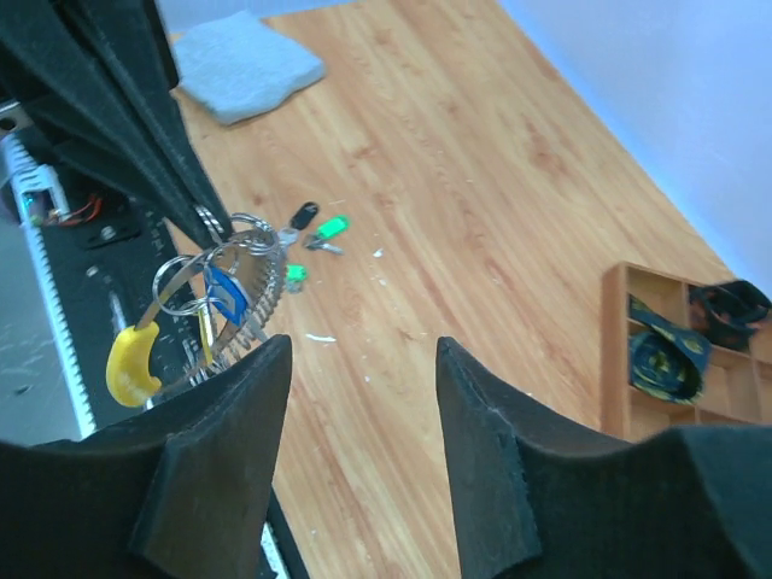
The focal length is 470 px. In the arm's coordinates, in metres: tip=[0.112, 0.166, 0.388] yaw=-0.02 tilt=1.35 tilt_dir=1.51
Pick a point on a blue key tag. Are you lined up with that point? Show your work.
Blue key tag: at (229, 298)
Spot straight below the gripper: (315, 472)
Error right in the picture: about -0.048 m
Error up in the picture: about 0.027 m
Picture right, in the arm's axes = (cos(yaw), sin(yaw)) = (cos(-0.02), sin(-0.02)) = (1.000, -0.020)
Picture up, in the arm's axes = (-sin(yaw), cos(yaw)) = (0.020, 1.000)
Move = error right * picture right + error up * picture up = -0.048 * (1.000, -0.020) + 0.027 * (0.020, 1.000) = (-0.047, 0.028) m
New position = tip + move = (0.112, 0.166) + (-0.047, 0.028) = (0.065, 0.194) m
Length of the move = sqrt((-0.047)^2 + 0.028^2) = 0.055 m
Lined up (within 0.02 m)? 0.055 >= 0.02, so no
